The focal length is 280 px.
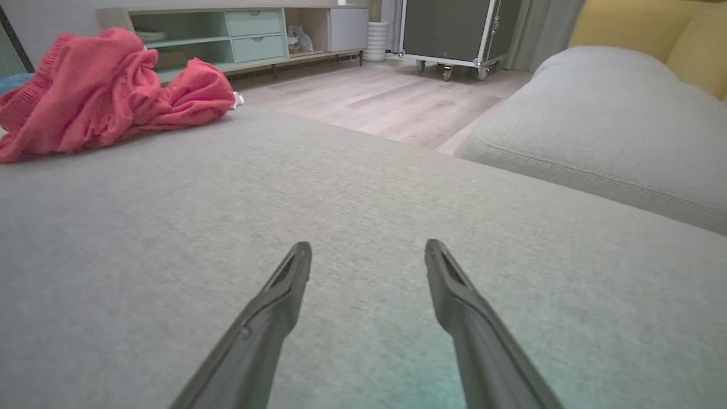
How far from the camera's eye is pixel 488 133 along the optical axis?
0.48 metres

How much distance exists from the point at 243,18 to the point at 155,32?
1.713ft

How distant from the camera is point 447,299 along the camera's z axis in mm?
80

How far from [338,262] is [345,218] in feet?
0.14

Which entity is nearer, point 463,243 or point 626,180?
point 463,243

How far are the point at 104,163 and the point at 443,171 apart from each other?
1.099ft

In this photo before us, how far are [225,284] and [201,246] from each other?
0.04 meters

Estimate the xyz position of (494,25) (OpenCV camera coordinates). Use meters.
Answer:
(0.986, -1.517, 2.059)

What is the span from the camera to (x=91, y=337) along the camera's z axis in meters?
0.13

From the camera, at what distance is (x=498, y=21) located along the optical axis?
2.09 metres

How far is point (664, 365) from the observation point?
11.5 centimetres

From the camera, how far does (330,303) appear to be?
0.14m

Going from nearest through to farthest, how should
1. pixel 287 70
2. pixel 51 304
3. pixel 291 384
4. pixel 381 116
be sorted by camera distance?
pixel 291 384, pixel 51 304, pixel 381 116, pixel 287 70

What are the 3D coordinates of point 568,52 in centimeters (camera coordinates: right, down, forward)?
(112.0, -95.9, 148.5)

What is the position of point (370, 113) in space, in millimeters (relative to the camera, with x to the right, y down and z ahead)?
(38, -660, 1620)

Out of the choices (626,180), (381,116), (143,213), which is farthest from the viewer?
(381,116)

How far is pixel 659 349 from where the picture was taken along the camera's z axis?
0.12 m

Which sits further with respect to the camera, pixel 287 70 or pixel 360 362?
pixel 287 70

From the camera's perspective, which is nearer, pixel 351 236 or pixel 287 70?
pixel 351 236

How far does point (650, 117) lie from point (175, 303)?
736mm

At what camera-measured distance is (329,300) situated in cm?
14.1

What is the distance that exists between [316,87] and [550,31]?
7.751 ft

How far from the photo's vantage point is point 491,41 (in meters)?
2.12
